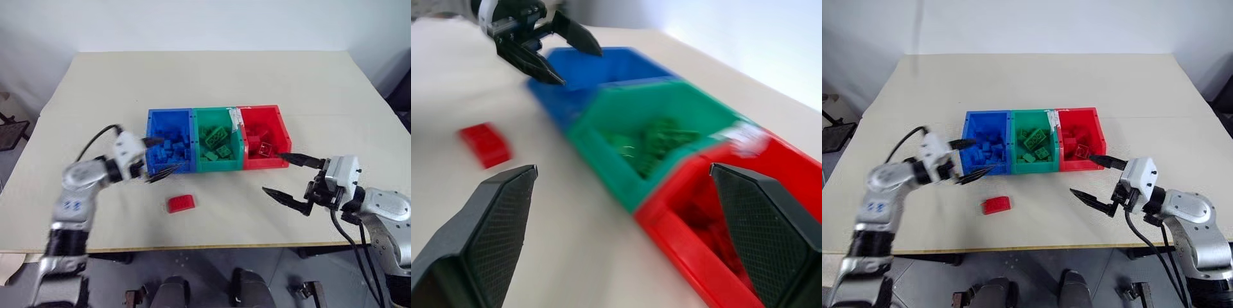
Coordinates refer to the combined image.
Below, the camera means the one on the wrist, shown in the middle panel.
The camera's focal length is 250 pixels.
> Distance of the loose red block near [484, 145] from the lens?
25.7 centimeters.
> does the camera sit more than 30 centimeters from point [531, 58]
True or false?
False.
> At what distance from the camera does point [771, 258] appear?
6.6 centimeters.
